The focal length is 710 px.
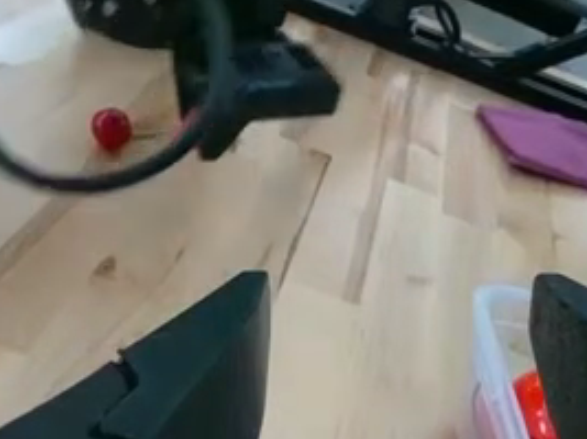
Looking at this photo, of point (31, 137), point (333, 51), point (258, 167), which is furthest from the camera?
point (333, 51)

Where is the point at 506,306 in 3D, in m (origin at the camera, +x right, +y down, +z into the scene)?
(0.097, 0.039, 0.321)

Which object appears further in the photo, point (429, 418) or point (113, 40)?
point (113, 40)

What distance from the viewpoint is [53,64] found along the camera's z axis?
0.508m

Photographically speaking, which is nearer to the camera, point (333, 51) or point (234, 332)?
point (234, 332)

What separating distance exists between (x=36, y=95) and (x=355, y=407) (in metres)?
0.290

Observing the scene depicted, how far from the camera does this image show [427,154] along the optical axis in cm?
57.6

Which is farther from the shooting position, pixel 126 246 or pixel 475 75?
pixel 475 75

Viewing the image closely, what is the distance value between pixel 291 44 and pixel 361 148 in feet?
0.745

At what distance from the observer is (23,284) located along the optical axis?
0.336m

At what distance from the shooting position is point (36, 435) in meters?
0.063

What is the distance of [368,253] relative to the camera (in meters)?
0.438

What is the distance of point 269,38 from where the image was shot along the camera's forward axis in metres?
0.339

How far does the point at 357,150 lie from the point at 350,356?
22.4 centimetres

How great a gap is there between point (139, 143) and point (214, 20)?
0.494 ft

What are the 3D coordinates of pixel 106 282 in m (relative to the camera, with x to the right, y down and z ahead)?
(-0.090, 0.030, 0.353)

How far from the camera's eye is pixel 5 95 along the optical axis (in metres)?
0.457

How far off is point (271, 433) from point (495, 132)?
423 mm

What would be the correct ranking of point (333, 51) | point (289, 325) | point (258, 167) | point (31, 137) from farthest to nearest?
point (333, 51)
point (258, 167)
point (31, 137)
point (289, 325)

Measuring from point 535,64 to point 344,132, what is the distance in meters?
0.310

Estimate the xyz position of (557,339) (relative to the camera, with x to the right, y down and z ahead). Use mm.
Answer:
(35, 16, 94)

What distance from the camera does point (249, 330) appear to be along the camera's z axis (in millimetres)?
90

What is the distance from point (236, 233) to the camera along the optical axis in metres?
0.415
